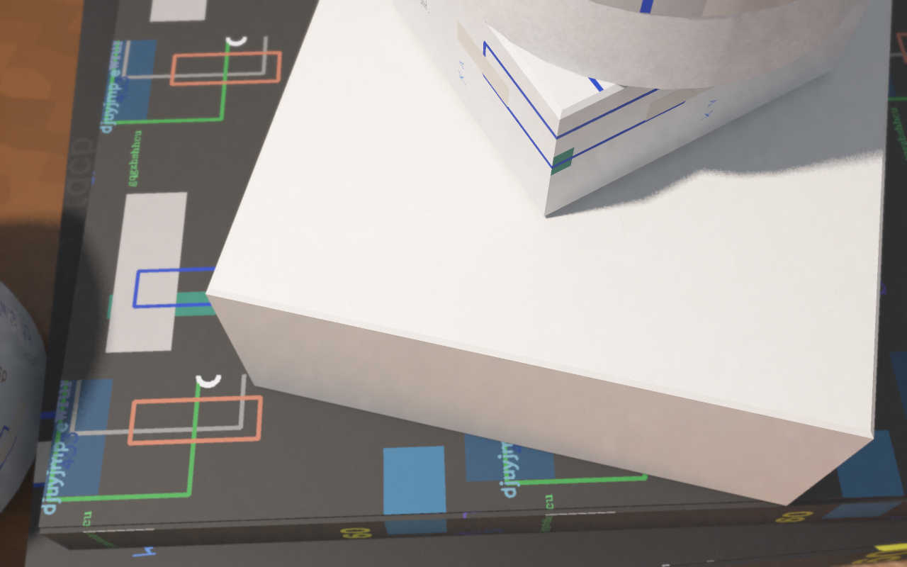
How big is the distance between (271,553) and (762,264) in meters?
0.112

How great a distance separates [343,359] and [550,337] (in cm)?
3.8

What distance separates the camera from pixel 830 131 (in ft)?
0.551

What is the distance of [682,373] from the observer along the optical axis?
0.148 metres

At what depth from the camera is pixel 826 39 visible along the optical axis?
0.161m

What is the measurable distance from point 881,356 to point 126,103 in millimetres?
176

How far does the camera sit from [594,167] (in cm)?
15.4

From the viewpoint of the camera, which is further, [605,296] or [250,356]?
[250,356]

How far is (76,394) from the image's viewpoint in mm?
193

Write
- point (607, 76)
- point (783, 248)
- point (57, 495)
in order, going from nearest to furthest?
point (607, 76) < point (783, 248) < point (57, 495)

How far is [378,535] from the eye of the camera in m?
0.194

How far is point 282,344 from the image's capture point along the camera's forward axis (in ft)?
0.550

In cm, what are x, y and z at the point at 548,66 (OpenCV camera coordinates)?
(1.4, -3.1, 13.8)

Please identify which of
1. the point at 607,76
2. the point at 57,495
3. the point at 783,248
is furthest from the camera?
the point at 57,495

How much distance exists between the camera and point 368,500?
0.601ft

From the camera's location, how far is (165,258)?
0.678ft

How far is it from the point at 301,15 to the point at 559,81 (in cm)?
11.8

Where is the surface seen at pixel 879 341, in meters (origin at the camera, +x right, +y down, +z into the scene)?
(0.088, 0.012, 0.198)

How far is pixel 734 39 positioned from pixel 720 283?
42 millimetres

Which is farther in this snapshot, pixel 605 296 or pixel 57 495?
pixel 57 495

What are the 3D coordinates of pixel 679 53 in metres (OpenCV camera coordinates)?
(0.030, -0.031, 0.130)

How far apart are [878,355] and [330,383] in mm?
111

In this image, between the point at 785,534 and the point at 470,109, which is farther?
the point at 785,534
